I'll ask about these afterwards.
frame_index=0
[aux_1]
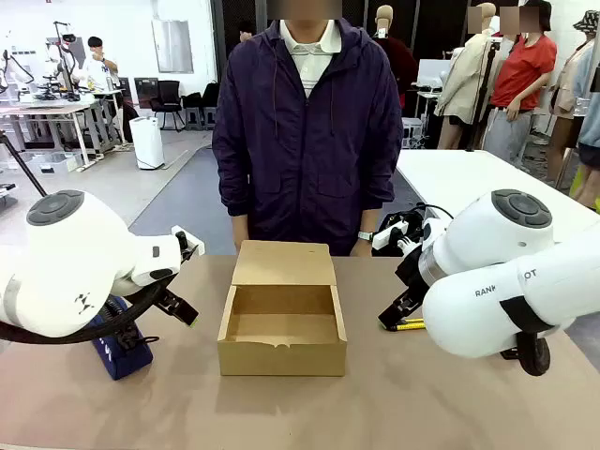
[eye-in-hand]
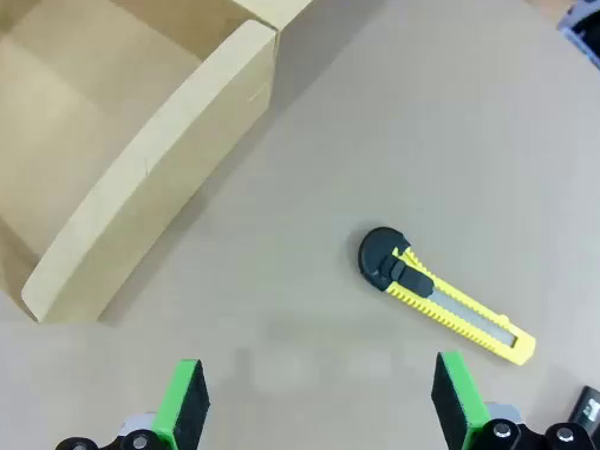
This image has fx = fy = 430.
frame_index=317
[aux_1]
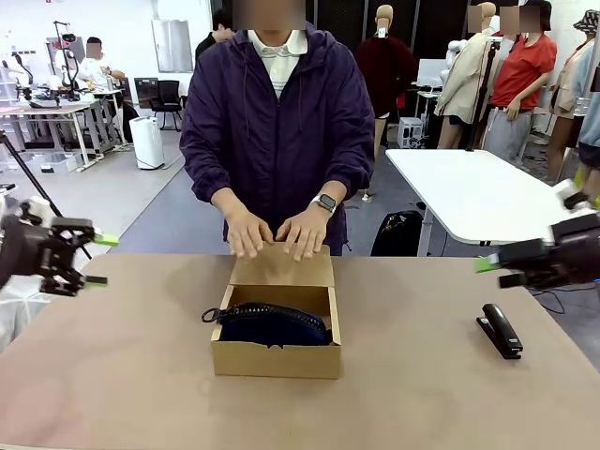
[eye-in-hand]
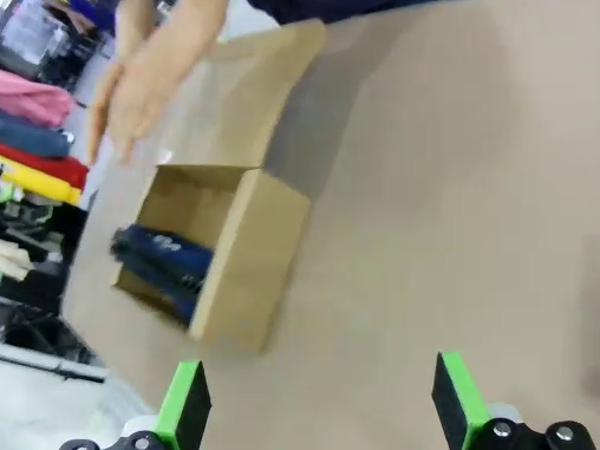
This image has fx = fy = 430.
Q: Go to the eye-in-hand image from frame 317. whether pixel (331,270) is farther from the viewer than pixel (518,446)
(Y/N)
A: Y
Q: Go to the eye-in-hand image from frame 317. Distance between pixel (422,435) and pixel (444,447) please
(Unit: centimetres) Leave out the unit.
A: 2.2
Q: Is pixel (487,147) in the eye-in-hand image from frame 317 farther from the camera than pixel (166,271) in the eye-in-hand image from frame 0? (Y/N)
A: Y
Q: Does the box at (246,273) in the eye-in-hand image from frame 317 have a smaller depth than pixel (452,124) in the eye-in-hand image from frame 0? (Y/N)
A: N
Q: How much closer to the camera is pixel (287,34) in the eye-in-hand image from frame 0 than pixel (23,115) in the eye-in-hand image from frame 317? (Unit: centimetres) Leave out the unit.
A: 137.5
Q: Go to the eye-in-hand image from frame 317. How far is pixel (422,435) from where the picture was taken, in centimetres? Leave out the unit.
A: 30.6
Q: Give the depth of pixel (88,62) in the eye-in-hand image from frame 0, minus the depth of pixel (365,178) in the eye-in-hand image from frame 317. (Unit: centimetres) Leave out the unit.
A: -16.0
